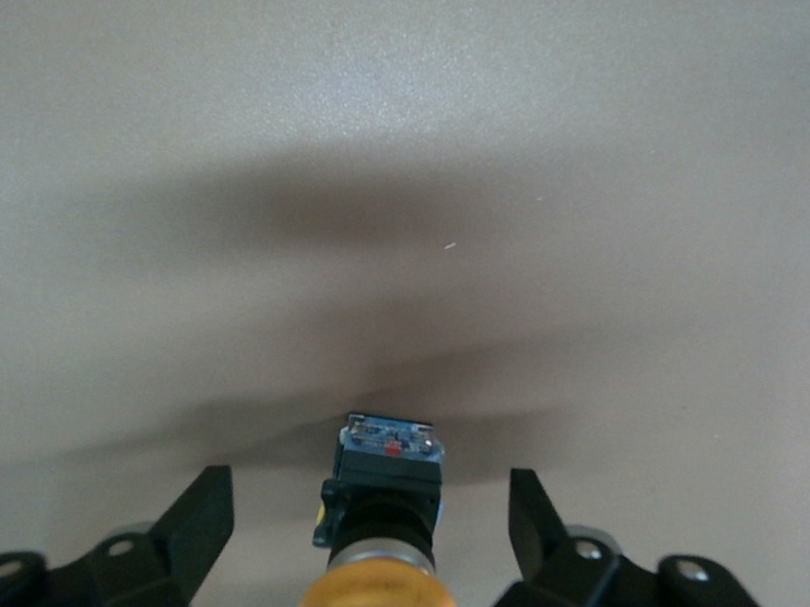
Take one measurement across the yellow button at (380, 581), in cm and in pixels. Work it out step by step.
Real span ≈ 3.0 cm
Edges: (314, 581), (441, 581)
Span in the image = 441 - 314 = 127 px
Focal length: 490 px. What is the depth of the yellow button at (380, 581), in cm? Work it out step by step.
Depth = focal length * real span / span in the image = 490 * 3.0 / 127 = 11.6 cm
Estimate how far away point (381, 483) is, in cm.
14.7
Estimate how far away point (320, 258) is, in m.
0.166
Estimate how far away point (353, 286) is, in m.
0.170
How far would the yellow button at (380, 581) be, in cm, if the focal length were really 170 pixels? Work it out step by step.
Depth = focal length * real span / span in the image = 170 * 3.0 / 127 = 4.0 cm
